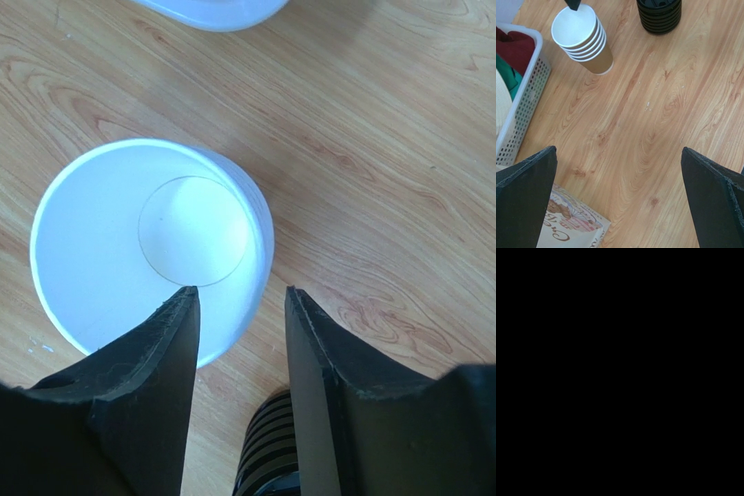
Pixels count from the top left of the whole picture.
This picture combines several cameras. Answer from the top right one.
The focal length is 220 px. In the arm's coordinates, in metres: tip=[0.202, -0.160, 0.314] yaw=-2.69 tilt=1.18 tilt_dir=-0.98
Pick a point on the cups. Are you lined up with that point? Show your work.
Cups: at (583, 39)
Going straight down, the gripper lands at: (668, 178)
Offset right in the image ≈ -0.123 m
Offset up in the image ≈ 0.235 m
Image right, in the arm's axes = (cos(yaw), sin(yaw)) = (cos(-2.69), sin(-2.69)) = (-0.900, -0.436)
Image up, in the arm's axes = (-sin(yaw), cos(yaw)) = (0.436, -0.900)
Move = offset right × image right + offset up × image up = -0.123 × (-0.900, -0.436) + 0.235 × (0.436, -0.900) = (0.213, -0.158) m
Goal = tip + move = (0.202, -0.160) + (0.213, -0.158) = (0.415, -0.318) m
Distance to move = √(0.213² + (-0.158)²) = 0.265 m
Lined up (within 0.02 m)? 0.265 ≥ 0.02, so no
